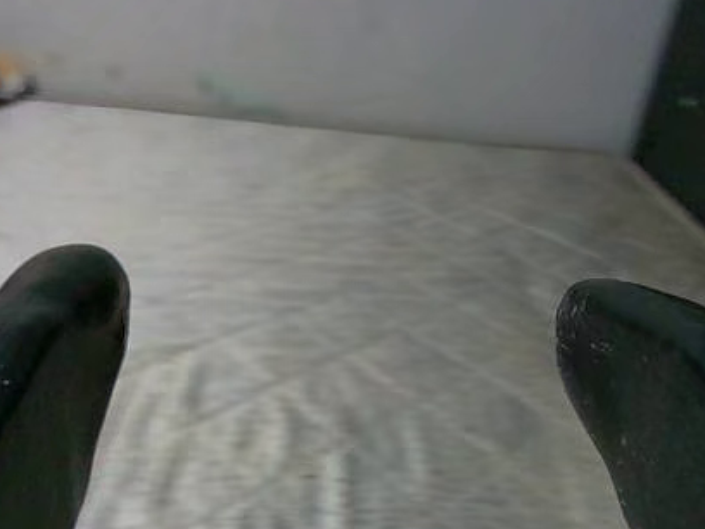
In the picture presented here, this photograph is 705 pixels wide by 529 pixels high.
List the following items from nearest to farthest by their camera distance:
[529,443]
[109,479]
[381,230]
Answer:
[109,479]
[529,443]
[381,230]

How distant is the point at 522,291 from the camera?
93.3 cm

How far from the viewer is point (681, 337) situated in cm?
7.8

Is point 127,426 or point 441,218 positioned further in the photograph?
point 441,218

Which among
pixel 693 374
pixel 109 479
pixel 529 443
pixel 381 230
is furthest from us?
pixel 381 230

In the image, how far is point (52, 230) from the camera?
92.2cm

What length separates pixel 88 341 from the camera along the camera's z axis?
0.275ft

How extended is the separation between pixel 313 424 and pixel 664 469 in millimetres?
606

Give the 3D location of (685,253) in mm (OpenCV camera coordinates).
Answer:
(493, -17, 1083)

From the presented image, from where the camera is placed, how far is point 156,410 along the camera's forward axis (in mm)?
654

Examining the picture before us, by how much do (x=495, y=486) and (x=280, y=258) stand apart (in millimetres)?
425

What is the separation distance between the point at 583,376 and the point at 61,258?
73mm

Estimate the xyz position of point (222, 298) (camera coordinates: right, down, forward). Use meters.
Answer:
(-0.157, 0.040, 0.832)

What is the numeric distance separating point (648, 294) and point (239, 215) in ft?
3.139

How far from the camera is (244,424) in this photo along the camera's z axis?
654 mm

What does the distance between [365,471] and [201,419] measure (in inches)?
6.28

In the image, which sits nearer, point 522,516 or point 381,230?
point 522,516

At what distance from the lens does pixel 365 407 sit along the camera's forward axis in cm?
69.9

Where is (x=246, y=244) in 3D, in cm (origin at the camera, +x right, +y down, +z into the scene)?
(-14.7, -2.7, 95.1)

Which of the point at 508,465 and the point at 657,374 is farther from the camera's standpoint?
the point at 508,465

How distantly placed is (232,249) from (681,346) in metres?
0.879

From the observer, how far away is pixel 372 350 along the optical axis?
78.2cm

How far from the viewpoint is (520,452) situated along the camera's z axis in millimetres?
674
